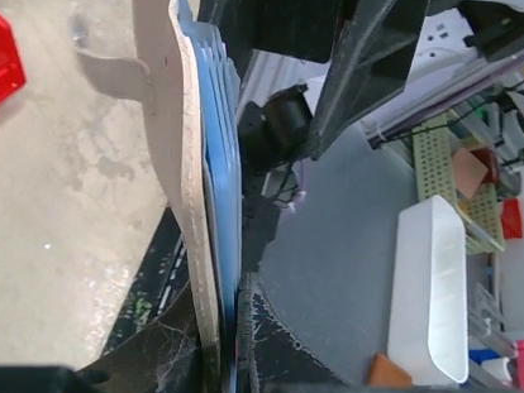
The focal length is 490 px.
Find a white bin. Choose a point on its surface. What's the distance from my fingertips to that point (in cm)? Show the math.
Where the fingertips would meet: at (228, 285), depth: about 14.8 cm
White bin: at (428, 340), depth: about 72.3 cm
Forward = object depth - fingertip depth = 72.3 - 14.8 = 57.5 cm
Right of the fingertips: about 26.3 cm
Down from the fingertips: about 17.8 cm
Straight-line distance = sqrt(forward^2 + right^2 + down^2) = sqrt(57.5^2 + 26.3^2 + 17.8^2) = 65.7 cm
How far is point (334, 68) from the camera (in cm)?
17.0
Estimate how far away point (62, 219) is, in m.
0.511
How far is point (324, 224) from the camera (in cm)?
79.5
